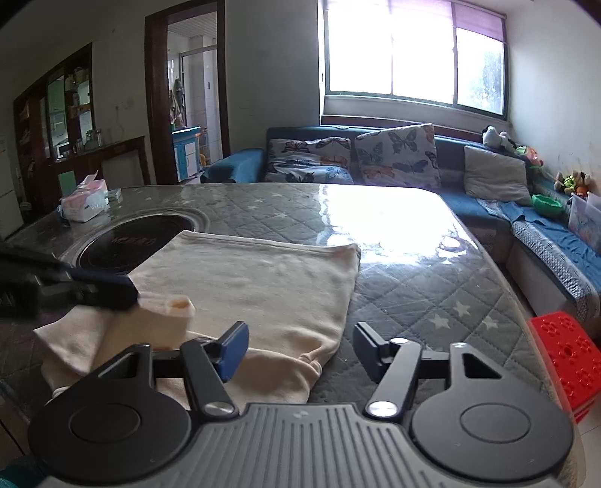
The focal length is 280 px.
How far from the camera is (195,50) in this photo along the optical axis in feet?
9.585

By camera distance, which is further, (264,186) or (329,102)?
(329,102)

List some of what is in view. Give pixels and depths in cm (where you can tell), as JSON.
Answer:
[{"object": "red stool", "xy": [564, 356]}, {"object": "round black cooktop", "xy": [124, 240], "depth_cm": 43.5}, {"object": "cream garment", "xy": [262, 285], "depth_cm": 30.7}, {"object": "tissue pack", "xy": [85, 198], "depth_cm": 51.2}, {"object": "sleeve cuff", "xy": [169, 306]}, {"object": "blue sofa", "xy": [244, 165], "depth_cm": 156.6}]

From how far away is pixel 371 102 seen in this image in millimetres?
2264

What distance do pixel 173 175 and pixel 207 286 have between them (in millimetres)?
2568

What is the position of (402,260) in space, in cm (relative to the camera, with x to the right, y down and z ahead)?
(13.4, -0.1, 35.2)

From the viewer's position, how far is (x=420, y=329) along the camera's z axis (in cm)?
24.6

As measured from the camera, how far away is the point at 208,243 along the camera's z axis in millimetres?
397

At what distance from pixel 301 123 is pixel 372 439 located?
7.215 ft

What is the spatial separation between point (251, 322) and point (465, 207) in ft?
5.281

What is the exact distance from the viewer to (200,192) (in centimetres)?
64.7

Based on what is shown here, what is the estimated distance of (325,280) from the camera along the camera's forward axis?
0.313 meters

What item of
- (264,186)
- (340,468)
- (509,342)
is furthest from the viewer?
(264,186)

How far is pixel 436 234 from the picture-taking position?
41.7cm

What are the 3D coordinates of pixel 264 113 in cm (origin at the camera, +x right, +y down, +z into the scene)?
(-27.9, -114.9, 194.3)

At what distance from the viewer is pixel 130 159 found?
83.48 inches

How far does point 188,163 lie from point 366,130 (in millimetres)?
2248

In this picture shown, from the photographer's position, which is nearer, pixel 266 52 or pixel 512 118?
pixel 266 52
